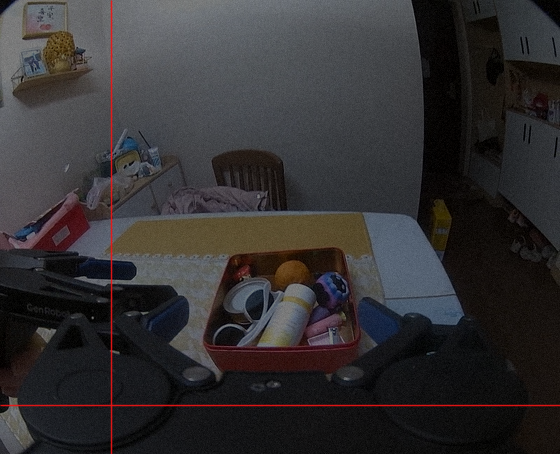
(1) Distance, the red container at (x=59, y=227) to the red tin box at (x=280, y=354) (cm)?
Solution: Approximately 84.3 cm
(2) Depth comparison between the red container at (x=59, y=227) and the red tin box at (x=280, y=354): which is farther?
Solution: The red container
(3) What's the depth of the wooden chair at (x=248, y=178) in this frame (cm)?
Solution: Approximately 128.1 cm
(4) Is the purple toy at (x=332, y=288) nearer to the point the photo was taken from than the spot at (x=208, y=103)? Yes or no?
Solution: Yes
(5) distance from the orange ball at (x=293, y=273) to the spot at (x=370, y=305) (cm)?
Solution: Approximately 25.4 cm
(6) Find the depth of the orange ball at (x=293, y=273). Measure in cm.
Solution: Approximately 36.8 cm
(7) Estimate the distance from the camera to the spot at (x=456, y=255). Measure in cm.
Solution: Approximately 142.1 cm
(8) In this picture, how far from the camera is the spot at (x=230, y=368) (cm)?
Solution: Approximately 29.3 cm
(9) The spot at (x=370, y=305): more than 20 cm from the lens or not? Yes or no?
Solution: No
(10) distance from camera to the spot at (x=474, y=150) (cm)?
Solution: Approximately 206.6 cm
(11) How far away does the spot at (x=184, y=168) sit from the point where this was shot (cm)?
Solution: Approximately 135.4 cm
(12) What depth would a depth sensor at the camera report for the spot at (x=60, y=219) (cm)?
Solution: Approximately 66.0 cm
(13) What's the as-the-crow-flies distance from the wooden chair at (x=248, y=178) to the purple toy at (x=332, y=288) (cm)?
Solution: Approximately 103.9 cm
